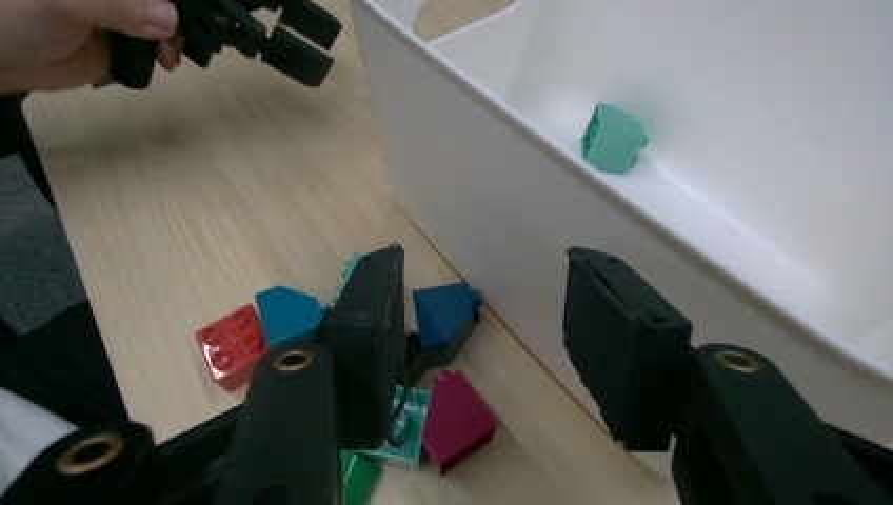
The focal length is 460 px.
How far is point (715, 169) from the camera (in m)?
0.283
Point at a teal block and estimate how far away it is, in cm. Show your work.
Location: (616, 137)
Edge pixels: (588, 128), (637, 153)
Apparent size = √((637 − 588)² + (153 − 128)²) = 55 px
Physical size ≈ 3.5 cm
Depth = focal length × physical size ÷ apparent size = 460 × 3.5 ÷ 55 = 29.3 cm
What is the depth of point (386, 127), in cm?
22.6
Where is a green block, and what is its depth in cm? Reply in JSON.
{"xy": [361, 470], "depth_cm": 20.2}
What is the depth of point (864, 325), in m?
0.241
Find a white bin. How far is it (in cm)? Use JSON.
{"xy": [746, 215], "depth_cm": 27.8}
